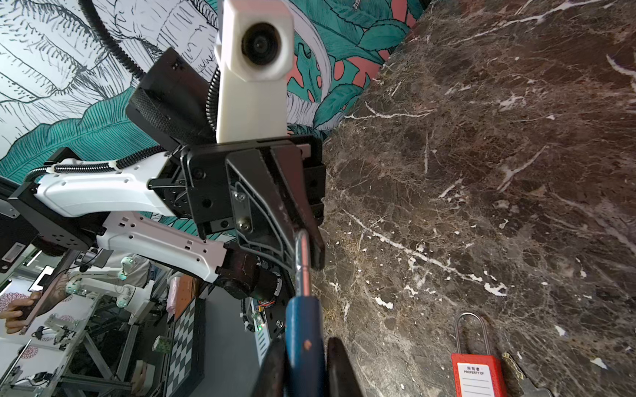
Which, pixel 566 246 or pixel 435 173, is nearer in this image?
pixel 566 246

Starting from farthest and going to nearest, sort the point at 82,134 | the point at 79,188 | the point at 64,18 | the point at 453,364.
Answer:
1. the point at 82,134
2. the point at 64,18
3. the point at 79,188
4. the point at 453,364

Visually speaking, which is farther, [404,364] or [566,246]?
[404,364]

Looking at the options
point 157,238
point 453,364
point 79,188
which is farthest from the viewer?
point 157,238

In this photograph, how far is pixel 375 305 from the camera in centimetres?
36.8

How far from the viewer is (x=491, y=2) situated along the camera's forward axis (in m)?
0.528

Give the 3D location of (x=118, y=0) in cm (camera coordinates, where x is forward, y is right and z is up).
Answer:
(50.2, -41.0, 38.1)

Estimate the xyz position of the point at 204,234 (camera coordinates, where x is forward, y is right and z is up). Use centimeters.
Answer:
(18.2, -8.6, -2.6)

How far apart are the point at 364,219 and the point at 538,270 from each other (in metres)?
0.250

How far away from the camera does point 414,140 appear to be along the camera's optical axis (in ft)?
1.584

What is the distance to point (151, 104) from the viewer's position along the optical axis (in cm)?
19.3

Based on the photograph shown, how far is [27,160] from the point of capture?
0.547m

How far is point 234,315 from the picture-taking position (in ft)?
2.003

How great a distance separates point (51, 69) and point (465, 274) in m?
0.839

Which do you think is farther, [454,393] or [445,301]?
[445,301]

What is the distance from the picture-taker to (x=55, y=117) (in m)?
0.534

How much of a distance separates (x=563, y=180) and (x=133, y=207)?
19.65 inches

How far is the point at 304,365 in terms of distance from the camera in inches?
2.80

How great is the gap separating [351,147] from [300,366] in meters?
0.579

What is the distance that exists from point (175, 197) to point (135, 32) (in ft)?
1.607

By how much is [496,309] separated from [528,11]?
0.467 m

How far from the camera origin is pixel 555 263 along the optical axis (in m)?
0.262

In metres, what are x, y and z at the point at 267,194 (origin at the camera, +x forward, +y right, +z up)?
(0.133, -0.028, 0.001)
